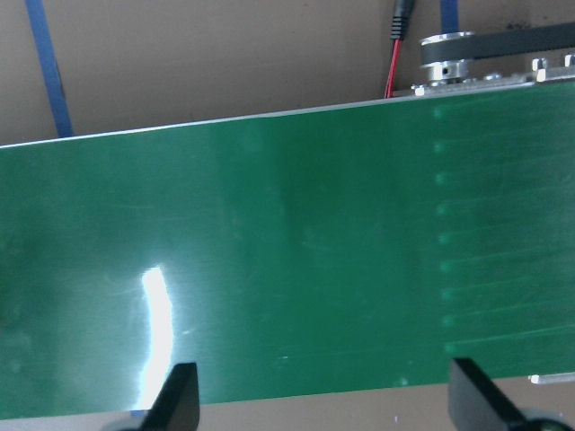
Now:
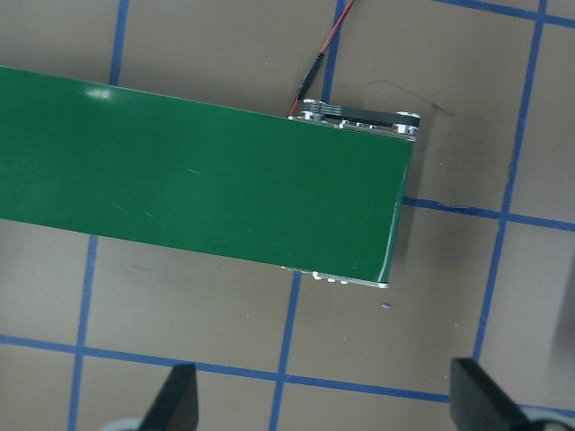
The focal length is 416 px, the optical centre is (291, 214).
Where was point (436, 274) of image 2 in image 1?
out of view
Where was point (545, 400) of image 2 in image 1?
out of view
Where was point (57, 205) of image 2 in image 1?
[52, 379]
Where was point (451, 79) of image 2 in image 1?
out of view
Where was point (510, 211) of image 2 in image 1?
out of view
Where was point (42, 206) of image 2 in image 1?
[29, 389]
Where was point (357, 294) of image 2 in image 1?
out of view
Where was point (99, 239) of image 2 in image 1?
hidden
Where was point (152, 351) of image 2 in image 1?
out of view
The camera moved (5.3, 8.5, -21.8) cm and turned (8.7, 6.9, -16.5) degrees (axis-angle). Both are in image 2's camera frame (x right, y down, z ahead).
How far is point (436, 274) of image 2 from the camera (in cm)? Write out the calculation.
Same point in image 1: out of view, so can't triangulate
Depth by eye ≈ 50.6 cm
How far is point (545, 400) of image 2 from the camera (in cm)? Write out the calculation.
Same point in image 1: out of view, so can't triangulate
Depth by eye ≈ 52.9 cm
